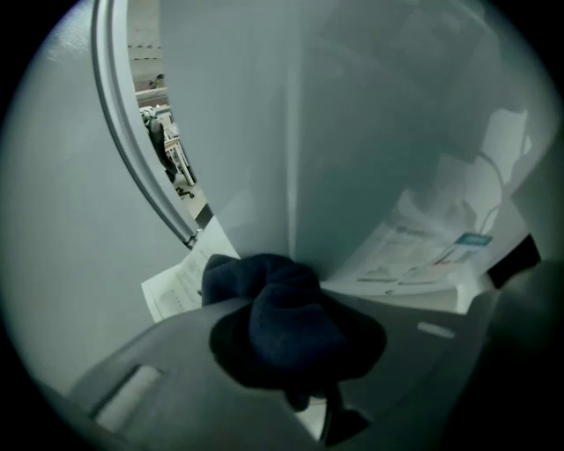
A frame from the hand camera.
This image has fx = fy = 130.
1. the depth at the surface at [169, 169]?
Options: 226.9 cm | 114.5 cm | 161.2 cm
114.5 cm
